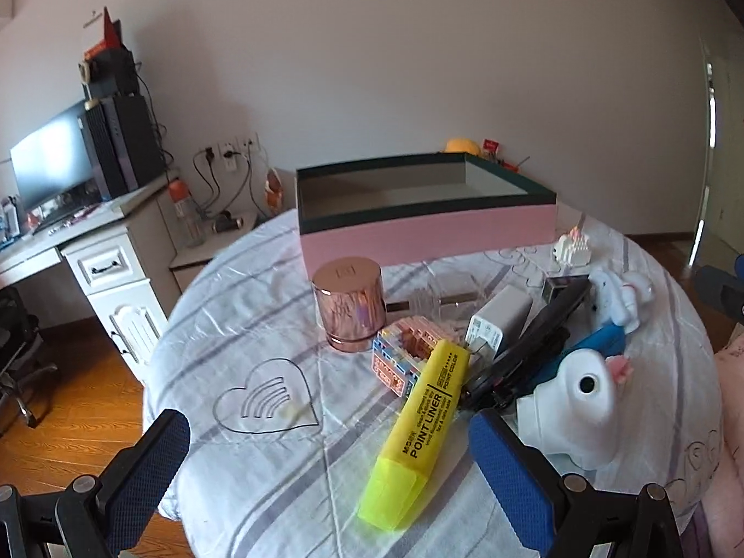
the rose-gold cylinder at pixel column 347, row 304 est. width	44 mm.
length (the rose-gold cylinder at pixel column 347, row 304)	65 mm.
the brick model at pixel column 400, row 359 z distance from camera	187 mm.
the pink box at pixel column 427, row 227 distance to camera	298 mm.
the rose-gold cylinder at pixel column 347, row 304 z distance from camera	214 mm.
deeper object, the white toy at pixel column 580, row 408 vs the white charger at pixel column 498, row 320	The white charger.
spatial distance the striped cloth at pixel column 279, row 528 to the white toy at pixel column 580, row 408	149 mm.
